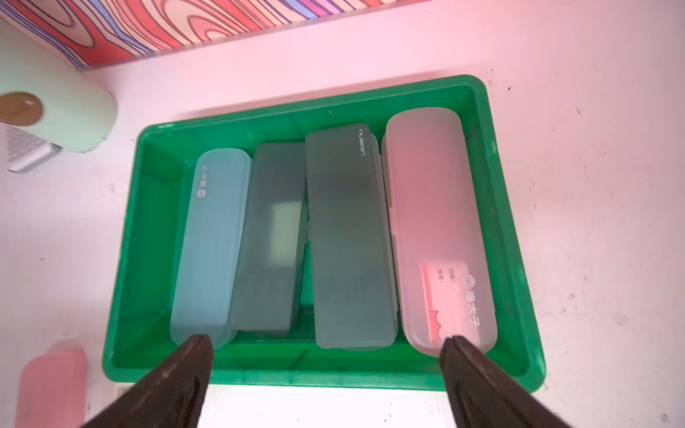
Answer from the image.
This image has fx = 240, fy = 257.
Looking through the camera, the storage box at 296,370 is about 20 centimeters away.
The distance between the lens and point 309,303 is 26 centimeters.
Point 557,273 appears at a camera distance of 24 centimeters.
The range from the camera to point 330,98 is 25 centimeters.
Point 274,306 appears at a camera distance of 25 centimeters.
